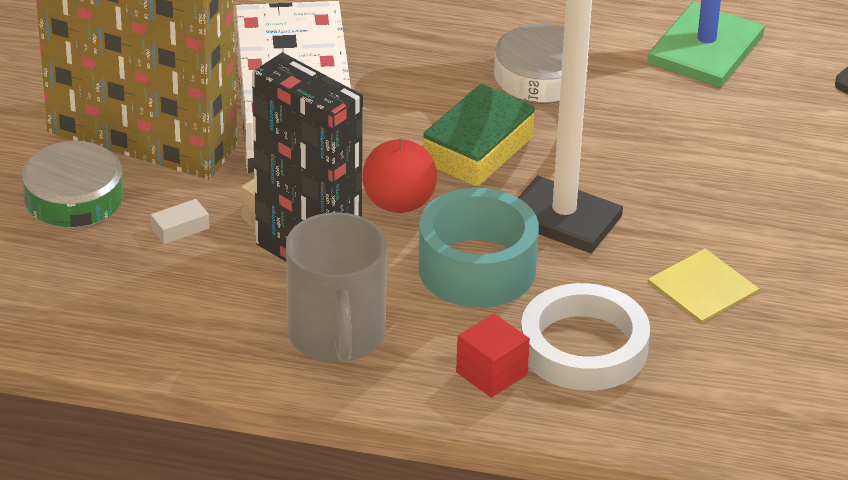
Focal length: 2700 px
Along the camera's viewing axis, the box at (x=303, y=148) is two hundred eighteen centimetres out.
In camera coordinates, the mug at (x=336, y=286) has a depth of two hundred thirteen centimetres.
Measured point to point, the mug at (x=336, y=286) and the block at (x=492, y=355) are thirteen centimetres apart.
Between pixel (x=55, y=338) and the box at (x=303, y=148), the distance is twenty-five centimetres.
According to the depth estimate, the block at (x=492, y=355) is two hundred thirteen centimetres from the camera.
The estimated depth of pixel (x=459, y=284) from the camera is two hundred twenty-two centimetres.
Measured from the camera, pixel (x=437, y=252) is two hundred twenty-one centimetres away.
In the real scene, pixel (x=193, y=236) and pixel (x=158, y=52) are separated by sixteen centimetres, point to point.
